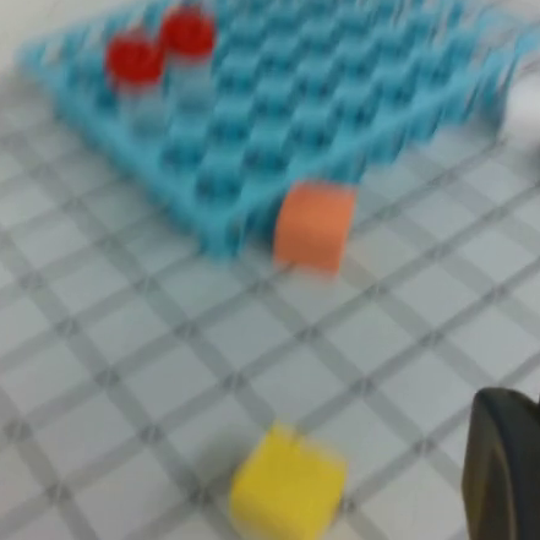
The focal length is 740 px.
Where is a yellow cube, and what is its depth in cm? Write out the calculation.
Position in the image: (285, 491)
Edge pixels: (241, 466), (332, 516)
Size in pixels = √((332 − 241)² + (516 − 466)²) = 104 px
Real size ≈ 4.1 cm
Distance = focal length × real size / size in pixels = 740 × 4.1 / 104 = 29.2 cm
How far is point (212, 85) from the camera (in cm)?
41.4
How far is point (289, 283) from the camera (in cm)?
41.2
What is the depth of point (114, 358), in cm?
38.2
